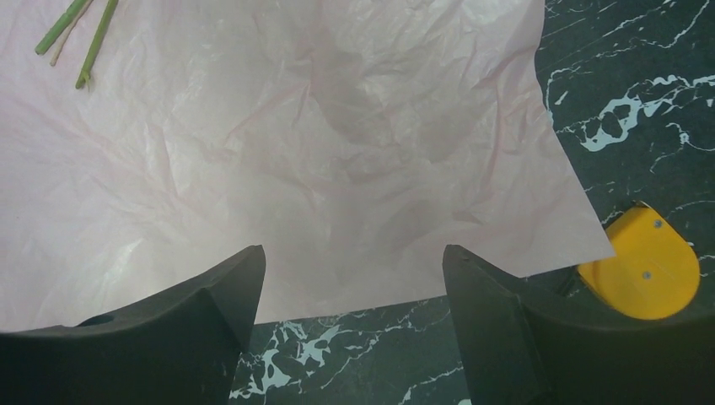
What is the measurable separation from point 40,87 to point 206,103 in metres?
0.134

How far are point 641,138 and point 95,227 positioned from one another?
14.52 inches

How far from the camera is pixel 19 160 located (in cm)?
26.2

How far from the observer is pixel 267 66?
252 mm

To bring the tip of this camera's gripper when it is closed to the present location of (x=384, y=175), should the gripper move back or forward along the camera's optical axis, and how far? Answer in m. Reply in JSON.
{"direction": "forward", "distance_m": 0.094}

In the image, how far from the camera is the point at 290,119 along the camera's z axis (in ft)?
0.824

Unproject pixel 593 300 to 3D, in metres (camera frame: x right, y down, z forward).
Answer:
(0.153, 0.061, 0.235)

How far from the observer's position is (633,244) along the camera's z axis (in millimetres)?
213

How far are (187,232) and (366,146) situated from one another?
0.458 feet

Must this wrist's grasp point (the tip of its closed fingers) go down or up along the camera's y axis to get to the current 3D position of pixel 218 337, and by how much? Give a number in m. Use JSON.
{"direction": "down", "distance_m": 0.019}

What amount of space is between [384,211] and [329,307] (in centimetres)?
7.2

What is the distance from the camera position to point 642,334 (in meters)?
0.045

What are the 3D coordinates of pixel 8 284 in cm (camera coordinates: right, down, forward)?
(-23.6, 5.3, 24.5)

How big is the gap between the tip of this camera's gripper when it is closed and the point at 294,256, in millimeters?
105

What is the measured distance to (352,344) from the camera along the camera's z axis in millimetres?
255

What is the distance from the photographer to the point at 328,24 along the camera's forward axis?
23.7 cm

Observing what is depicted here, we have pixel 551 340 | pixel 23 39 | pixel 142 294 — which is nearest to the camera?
pixel 551 340

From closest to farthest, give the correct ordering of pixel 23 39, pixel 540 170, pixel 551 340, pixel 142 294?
pixel 551 340 → pixel 540 170 → pixel 142 294 → pixel 23 39

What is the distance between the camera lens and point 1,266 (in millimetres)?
245

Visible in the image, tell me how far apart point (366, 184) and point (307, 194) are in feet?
0.134

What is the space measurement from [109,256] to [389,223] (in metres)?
0.194

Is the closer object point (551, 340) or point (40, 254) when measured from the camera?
point (551, 340)

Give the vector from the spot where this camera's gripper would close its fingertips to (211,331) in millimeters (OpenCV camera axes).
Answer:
(-31, 15, -54)

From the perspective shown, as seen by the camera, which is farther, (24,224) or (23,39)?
(23,39)

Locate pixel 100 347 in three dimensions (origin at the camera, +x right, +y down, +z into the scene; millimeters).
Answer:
(-39, 21, 55)

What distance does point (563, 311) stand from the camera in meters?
0.077

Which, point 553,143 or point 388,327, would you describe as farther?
point 388,327
